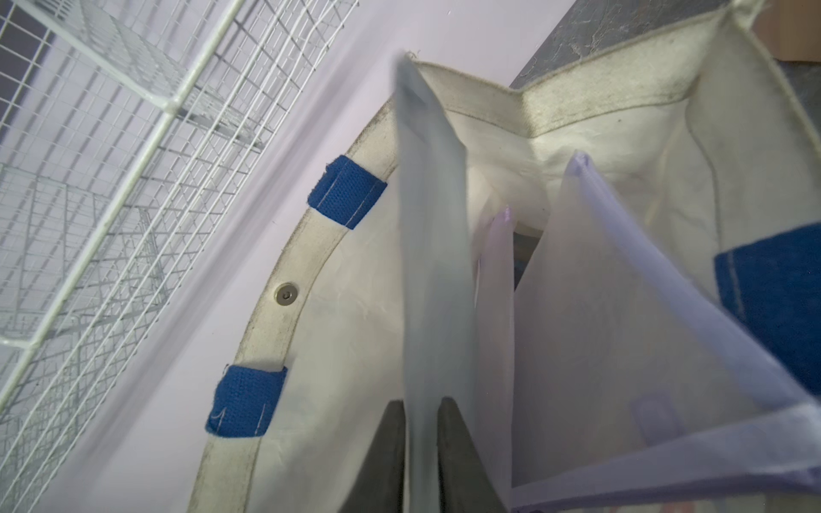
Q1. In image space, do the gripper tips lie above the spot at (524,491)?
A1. yes

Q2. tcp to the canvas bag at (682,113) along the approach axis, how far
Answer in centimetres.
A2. 6

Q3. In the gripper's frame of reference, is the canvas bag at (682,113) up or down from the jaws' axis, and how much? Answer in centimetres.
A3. up: 8

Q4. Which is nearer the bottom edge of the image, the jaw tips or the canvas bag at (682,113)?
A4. the jaw tips

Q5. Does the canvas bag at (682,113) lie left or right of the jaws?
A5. right

